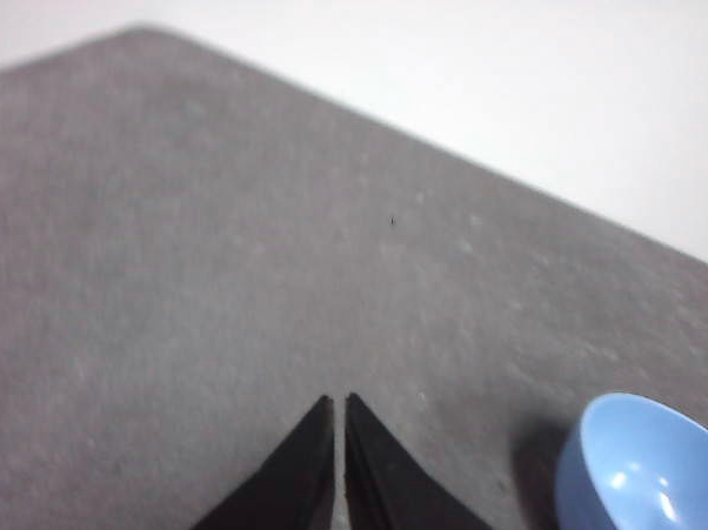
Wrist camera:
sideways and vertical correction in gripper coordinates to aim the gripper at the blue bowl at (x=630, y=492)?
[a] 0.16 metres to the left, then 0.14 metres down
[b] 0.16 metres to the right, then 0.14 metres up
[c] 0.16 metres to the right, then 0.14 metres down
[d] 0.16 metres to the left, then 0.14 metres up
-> [c] 0.16 metres to the right, then 0.14 metres down
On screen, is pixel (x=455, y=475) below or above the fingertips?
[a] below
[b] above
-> [a] below
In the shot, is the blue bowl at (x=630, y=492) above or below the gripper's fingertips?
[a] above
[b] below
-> [b] below
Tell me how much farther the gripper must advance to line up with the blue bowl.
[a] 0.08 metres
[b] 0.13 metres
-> [b] 0.13 metres
